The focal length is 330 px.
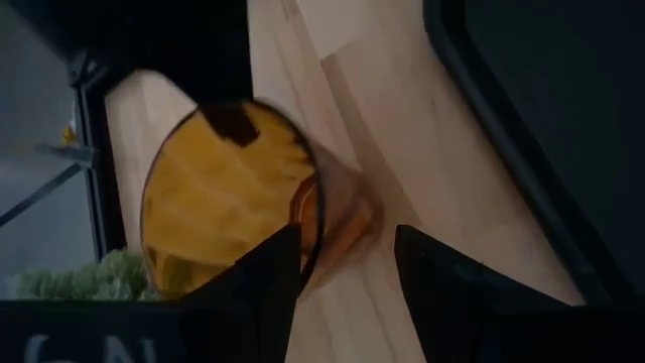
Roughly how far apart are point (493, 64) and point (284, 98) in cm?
14.2

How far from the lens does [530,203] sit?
0.162 m

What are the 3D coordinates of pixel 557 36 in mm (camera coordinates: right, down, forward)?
(124, -79, 172)

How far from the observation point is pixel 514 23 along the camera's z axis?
18.2cm

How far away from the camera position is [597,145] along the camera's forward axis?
0.160 metres

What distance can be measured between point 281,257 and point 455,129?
0.152 metres

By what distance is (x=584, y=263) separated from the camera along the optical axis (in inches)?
5.87

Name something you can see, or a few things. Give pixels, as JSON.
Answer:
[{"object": "cup", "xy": [227, 197]}]

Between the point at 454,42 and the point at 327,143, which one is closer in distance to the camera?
the point at 454,42

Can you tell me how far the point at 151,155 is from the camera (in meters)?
0.306

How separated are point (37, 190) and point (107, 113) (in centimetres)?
13.9

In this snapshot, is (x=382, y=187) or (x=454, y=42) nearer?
(x=454, y=42)

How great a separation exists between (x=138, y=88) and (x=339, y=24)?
220mm

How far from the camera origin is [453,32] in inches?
7.25

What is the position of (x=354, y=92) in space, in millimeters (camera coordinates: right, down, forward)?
(20, -63, 224)

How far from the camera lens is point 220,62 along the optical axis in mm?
135

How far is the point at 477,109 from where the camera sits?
172 millimetres

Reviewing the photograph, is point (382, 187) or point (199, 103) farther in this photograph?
point (382, 187)
